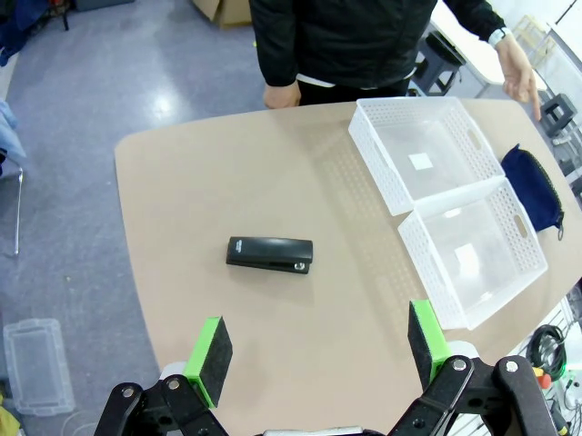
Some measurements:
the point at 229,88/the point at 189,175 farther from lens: The point at 229,88.
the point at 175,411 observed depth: 3.2 inches.
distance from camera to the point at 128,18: 74.6 inches.
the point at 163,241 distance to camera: 17.6 inches.
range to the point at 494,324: 20.7 inches.
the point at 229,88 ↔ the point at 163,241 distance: 61.7 inches.
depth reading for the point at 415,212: 19.2 inches.
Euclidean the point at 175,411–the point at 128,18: 105.0 inches.
